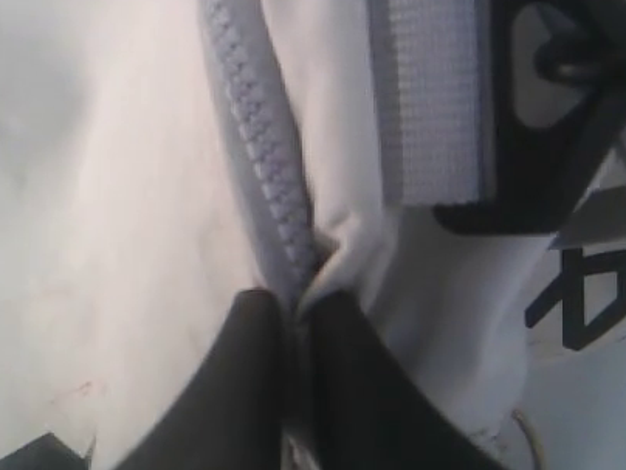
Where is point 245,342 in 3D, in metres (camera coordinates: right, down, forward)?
(-0.009, 0.014, 0.100)

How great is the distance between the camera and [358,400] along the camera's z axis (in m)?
0.09

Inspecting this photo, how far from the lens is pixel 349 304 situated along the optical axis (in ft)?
0.37

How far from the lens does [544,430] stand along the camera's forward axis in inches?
10.05

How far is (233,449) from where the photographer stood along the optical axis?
3.09 inches

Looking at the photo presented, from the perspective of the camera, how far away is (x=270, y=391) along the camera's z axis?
92 millimetres

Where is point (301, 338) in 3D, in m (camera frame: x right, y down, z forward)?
(-0.002, 0.014, 0.106)

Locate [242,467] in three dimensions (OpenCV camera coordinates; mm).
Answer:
(-7, 22, 75)

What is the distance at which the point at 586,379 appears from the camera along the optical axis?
245 millimetres

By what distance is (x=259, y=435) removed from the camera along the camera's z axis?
8.3cm

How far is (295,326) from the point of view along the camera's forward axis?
108 mm

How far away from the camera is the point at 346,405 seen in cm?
8.7
